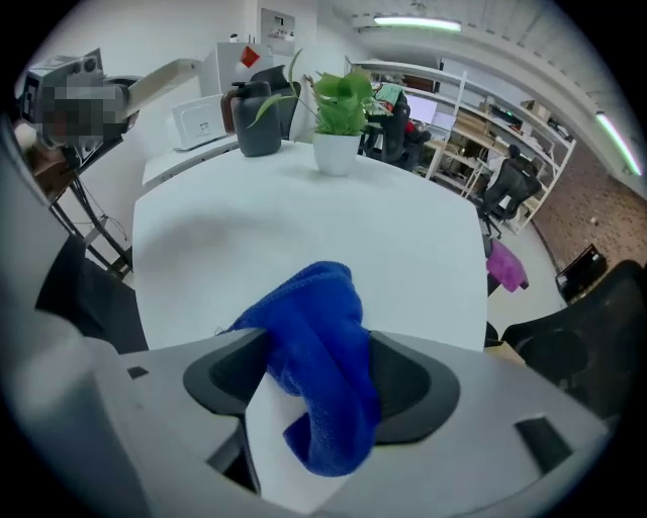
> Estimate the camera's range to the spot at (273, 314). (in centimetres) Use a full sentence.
The spot at (273, 314) appears at a camera distance of 9.2 cm.
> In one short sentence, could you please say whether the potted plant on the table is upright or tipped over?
The potted plant is upright.
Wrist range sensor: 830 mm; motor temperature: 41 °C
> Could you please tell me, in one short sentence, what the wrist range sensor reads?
The wrist range sensor reads 830 mm.
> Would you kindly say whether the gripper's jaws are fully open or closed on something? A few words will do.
Closed on something
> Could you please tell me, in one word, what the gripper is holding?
Cloth
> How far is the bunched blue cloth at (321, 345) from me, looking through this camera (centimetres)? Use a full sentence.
The distance between the lens and the bunched blue cloth at (321, 345) is 8.1 cm.
